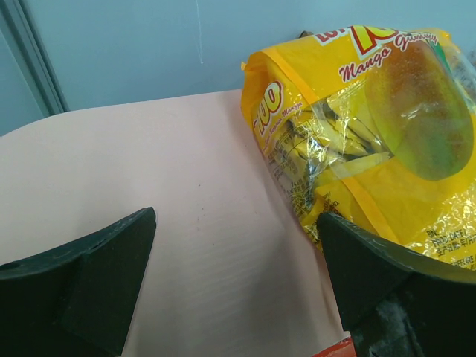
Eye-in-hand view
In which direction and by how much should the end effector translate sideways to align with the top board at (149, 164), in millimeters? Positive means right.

-52

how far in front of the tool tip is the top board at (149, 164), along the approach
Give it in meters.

0.039

